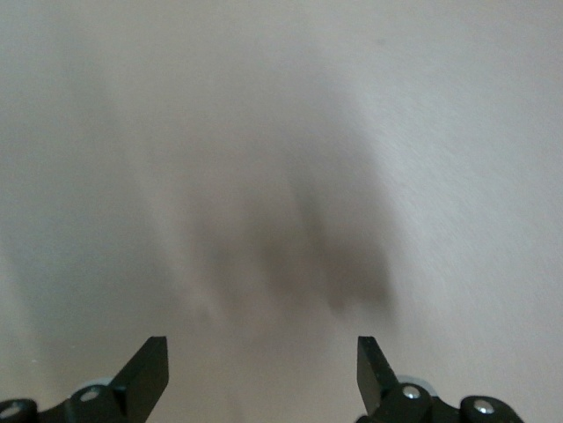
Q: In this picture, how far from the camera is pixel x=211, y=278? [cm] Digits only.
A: 21.2
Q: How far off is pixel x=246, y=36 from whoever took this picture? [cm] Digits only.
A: 19.2
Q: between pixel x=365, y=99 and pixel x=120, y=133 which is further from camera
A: pixel x=120, y=133
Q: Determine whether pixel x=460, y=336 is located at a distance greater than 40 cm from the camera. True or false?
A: false
